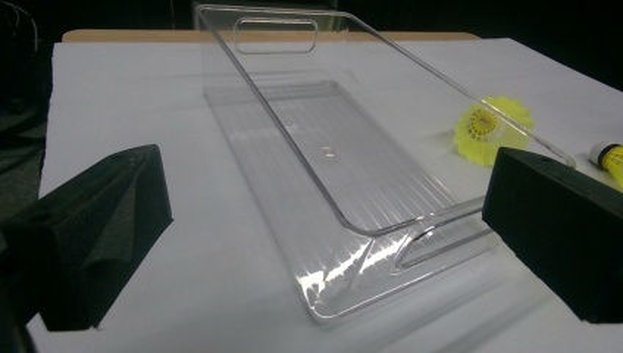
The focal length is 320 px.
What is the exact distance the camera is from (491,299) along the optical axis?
194 mm

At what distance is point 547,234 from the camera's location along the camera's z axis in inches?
2.83

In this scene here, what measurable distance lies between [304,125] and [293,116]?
1.8 centimetres

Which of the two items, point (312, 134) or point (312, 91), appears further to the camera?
point (312, 91)

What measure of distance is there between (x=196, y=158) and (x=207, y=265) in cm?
9.5

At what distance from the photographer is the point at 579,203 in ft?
0.21

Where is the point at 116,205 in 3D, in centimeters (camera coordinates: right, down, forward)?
(-4.0, 0.6, 6.5)

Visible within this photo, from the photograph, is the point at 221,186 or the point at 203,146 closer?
the point at 221,186

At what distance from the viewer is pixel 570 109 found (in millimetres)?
457

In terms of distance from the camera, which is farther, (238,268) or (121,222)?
(238,268)

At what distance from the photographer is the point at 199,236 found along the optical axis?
192 millimetres

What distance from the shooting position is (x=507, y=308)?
191mm

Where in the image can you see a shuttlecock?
[484,133]

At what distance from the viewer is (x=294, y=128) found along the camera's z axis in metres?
0.30

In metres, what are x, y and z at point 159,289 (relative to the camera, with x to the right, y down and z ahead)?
(-0.079, 0.058, 0.164)

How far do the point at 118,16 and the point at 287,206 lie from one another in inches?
55.00

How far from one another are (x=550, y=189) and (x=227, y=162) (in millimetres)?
211

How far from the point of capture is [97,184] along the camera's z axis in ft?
0.20
